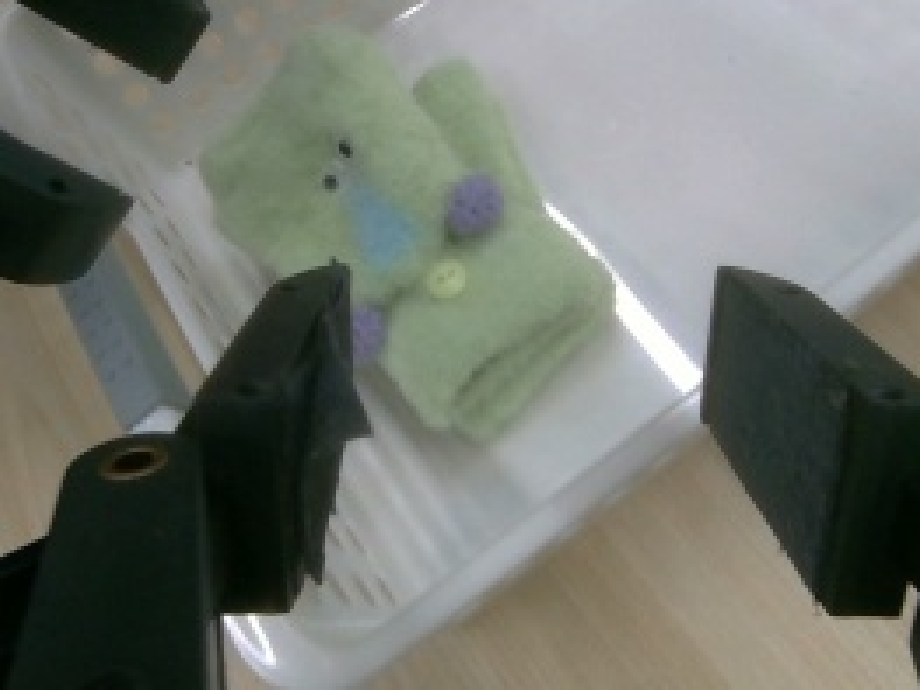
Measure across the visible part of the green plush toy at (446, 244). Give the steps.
True size ≈ 11.2 cm
Endpoints: (274, 81), (564, 355)
Size in the image = √((564 - 274)² + (355 - 81)²) = 399 px
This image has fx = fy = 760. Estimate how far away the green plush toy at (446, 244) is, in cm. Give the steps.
Depth = focal length · true size / size in the image = 760 · 11.2 / 399 = 21.3 cm
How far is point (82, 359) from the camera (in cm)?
26.2
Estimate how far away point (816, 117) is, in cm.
23.8
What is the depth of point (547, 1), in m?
0.283
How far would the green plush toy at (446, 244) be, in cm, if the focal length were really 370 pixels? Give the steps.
Depth = focal length · true size / size in the image = 370 · 11.2 / 399 = 10.4 cm
